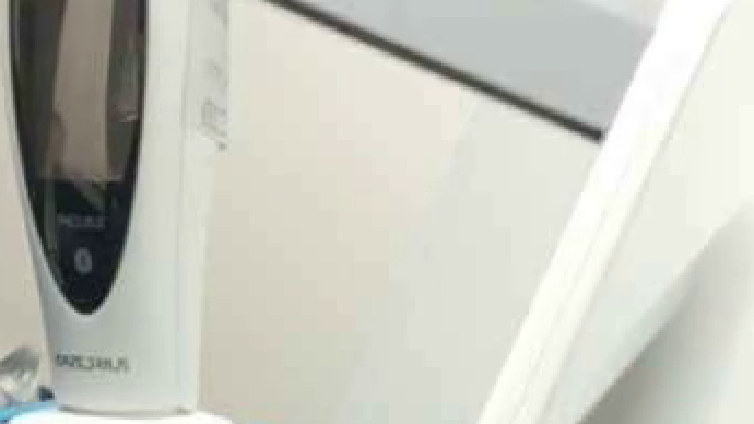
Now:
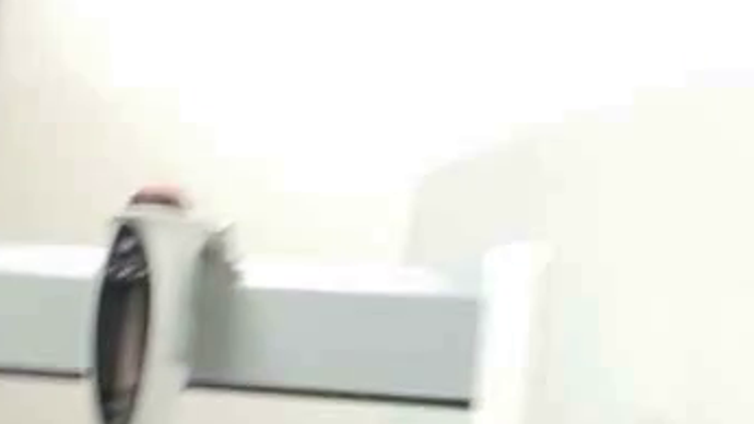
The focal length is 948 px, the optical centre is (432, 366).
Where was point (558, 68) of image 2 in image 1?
out of view
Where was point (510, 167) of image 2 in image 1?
out of view
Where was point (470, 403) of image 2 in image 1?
[601, 129]
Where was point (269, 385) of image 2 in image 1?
[409, 41]
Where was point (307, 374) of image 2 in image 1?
[450, 43]
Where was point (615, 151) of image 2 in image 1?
out of view
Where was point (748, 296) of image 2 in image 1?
out of view
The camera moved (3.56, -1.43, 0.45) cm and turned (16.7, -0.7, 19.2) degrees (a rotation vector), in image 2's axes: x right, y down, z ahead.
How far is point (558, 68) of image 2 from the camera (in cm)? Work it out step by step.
Same point in image 1: out of view, so can't triangulate
Estimated depth ~ 105.9 cm
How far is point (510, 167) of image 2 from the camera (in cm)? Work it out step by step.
Same point in image 1: out of view, so can't triangulate
Estimated depth ~ 48.8 cm
